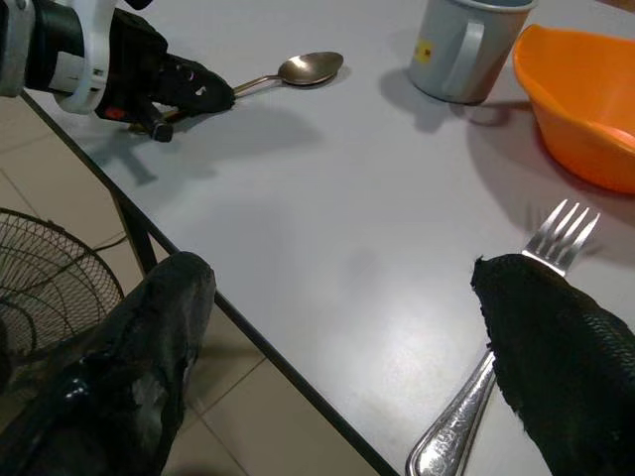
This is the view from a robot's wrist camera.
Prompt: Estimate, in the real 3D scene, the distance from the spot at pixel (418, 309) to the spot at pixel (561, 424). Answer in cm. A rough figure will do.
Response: 15 cm or so.

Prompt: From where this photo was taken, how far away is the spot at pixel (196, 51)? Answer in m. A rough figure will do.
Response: Estimated at 0.35 m.

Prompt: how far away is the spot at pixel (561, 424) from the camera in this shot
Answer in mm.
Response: That's 69 mm.

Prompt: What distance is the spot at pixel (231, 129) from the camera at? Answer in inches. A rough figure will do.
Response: Its depth is about 11 in.

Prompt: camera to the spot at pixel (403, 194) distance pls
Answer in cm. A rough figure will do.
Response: It's 27 cm away.

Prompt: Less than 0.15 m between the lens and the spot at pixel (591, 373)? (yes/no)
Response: yes

